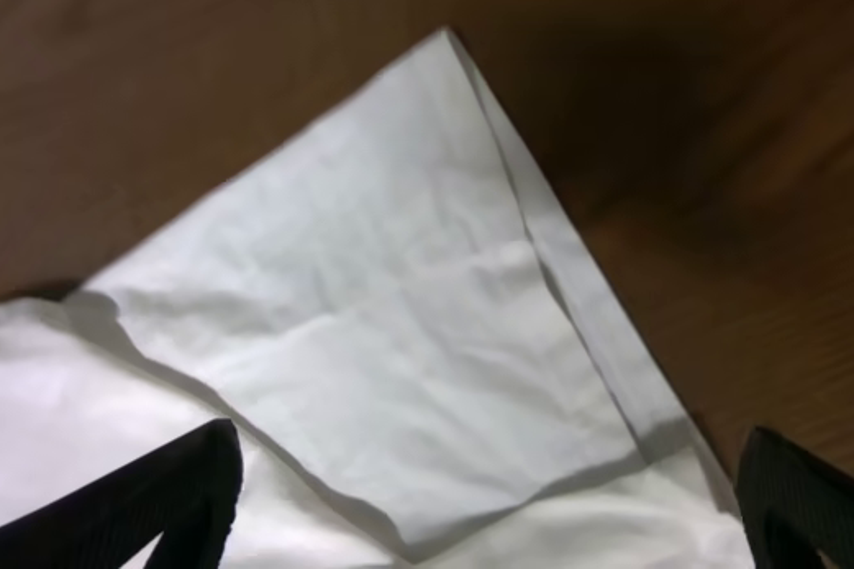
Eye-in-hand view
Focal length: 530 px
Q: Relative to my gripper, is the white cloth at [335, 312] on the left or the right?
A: Left
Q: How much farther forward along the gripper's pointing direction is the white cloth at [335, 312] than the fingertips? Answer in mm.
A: 155 mm
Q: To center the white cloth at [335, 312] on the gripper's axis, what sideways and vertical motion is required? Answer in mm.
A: 76 mm left, then 55 mm down
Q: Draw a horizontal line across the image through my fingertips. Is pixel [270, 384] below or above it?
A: Above
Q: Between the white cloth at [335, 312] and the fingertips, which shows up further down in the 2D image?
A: The fingertips
